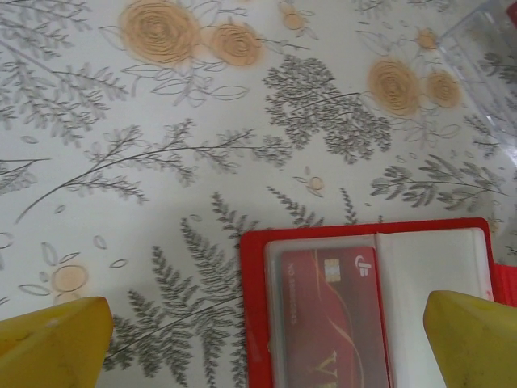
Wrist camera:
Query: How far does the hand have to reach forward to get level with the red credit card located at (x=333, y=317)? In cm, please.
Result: 4.3 cm ahead.
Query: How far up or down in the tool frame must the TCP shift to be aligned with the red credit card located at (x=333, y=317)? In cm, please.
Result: The gripper should go 5.0 cm down.
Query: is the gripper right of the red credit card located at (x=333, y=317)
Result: No
